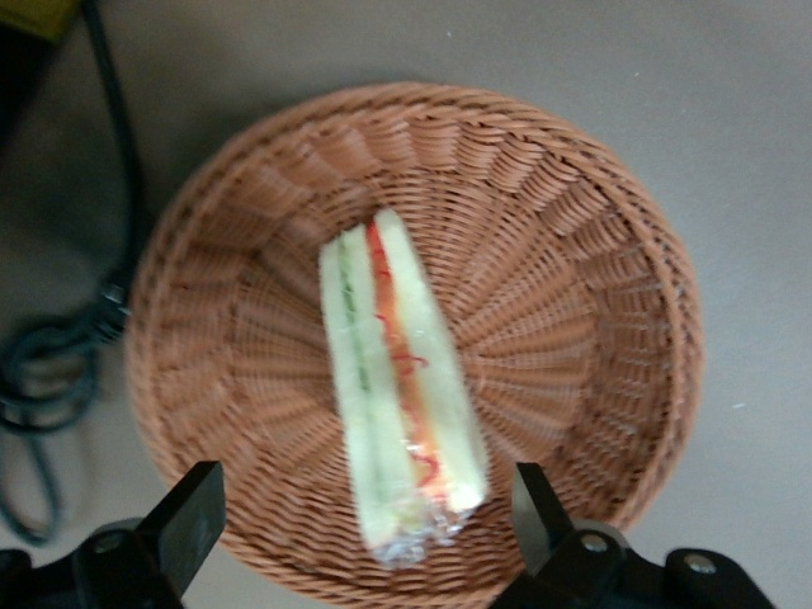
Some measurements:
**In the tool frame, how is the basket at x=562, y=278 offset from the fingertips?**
9.9cm to the right / 5.1cm up / 12.4cm forward

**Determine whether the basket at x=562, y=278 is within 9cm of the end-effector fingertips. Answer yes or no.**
no

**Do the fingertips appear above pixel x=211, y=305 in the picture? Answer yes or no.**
no

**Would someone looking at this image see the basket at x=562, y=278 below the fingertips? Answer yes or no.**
no

